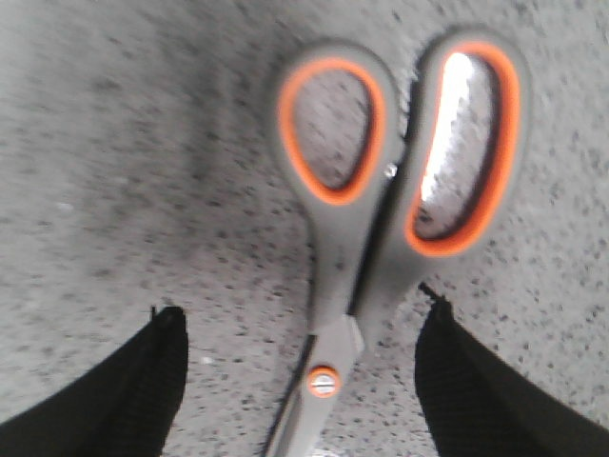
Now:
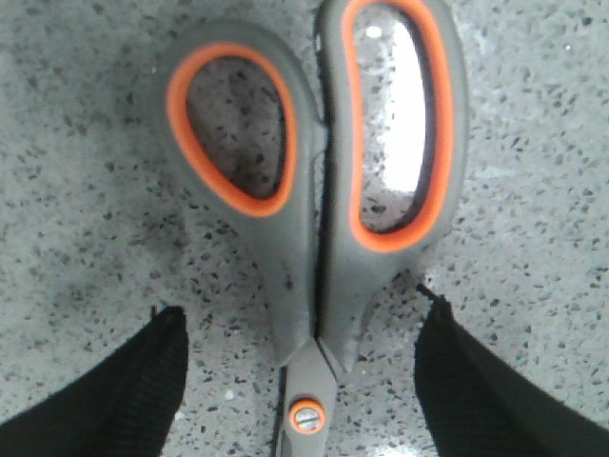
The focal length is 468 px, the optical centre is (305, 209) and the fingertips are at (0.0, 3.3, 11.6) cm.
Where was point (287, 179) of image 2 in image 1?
[362, 178]
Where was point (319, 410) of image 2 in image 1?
[335, 379]
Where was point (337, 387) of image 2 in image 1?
[353, 362]
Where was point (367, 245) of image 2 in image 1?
[413, 247]
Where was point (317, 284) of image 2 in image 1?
[362, 270]
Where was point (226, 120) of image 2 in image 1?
[320, 120]
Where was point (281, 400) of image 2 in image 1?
[301, 364]
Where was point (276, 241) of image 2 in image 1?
[337, 227]
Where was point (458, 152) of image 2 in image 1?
[508, 186]
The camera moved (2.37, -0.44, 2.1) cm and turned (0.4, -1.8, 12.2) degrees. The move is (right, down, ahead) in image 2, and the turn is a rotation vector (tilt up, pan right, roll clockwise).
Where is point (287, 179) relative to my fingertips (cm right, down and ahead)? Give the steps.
In image 1: (362, 178)
Lens distortion: small
Corrected for the turn = (362, 178) rotated by (-0.4, 1.8, -12.2) degrees = (369, 168)
Disparity in x = 369 - 287 = 82 px
Pixels from centre = 369 - 305 = 64 px
Depth = (focal length · move right - pixels from centre · move ahead) / disparity = (468 · 2.37 - 64 · 2.1) / 82 = (1109.16 - 134.4) / 82 = 974.76 / 82 = 11.9 cm
Right of the camera = (x - centre x) · depth / focal length = (287 - 305) · 11.9 / 468 = -0.5 cm
Down from the camera = (y - centre y) · depth / focal length = (179 - 209) · 11.9 / 468 = -0.8 cm
Offset = (right, down, depth) - fingertips = (-0.5, -0.8, 11.9) - (0.0, 3.3, 11.6) = (-0.5, -4.1, 0.3) cm
Between the fingers? no
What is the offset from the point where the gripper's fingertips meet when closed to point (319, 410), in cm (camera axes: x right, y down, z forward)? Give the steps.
In image 1: (335, 379)
Lens distortion: small
Corrected for the turn = (335, 379) rotated by (-0.4, 1.8, -12.2) degrees = (386, 372)
Disparity in x = 386 - 319 = 67 px
Pixels from centre = 386 - 305 = 81 px
Depth = (focal length · move right - pixels from centre · move ahead) / disparity = (468 · 2.37 - 81 · 2.1) / 67 = (1109.16 - 170.1) / 67 = 939.06 / 67 = 14.0 cm
Right of the camera = (x - centre x) · depth / focal length = (319 - 305) · 14.0 / 468 = 0.4 cm
Down from the camera = (y - centre y) · depth / focal length = (410 - 209) · 14.0 / 468 = 6.0 cm
Offset = (right, down, depth) - fingertips = (0.4, 6.0, 14.0) - (0.0, 3.3, 11.6) = (0.4, 2.7, 2.4) cm
Between the fingers? no
